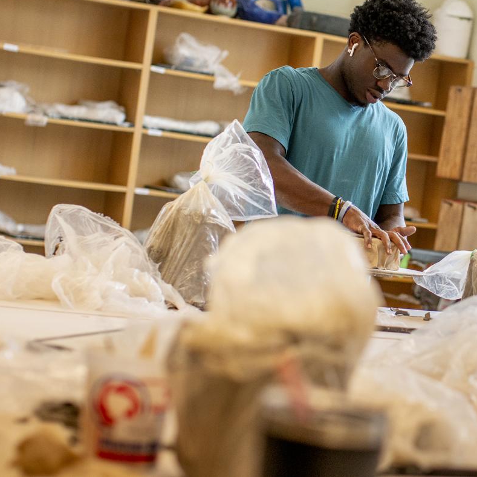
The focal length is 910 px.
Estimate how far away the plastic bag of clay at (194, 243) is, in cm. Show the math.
Opposite edges: (207, 184), (167, 283)
True span ≈ 23.3 cm
Span in the image = √((207 - 167)² + (283 - 184)²) = 107 px
Distance = focal length · true span / span in the image = 910 · 23.3 / 107 = 198.2 cm
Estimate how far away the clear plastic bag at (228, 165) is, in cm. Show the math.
Opposite edges: (209, 142), (276, 216)
True span ≈ 23.4 cm
Span in the image = √((276 - 209)² + (216 - 142)²) = 100 px
Distance = focal length · true span / span in the image = 910 · 23.4 / 100 = 212.9 cm
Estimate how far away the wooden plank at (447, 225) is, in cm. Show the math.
Opposite edges: (452, 199), (445, 252)
True span ≈ 29.7 cm
Span in the image = √((452 - 445)² + (252 - 199)²) = 53 px
Distance = focal length · true span / span in the image = 910 · 29.7 / 53 = 509.9 cm
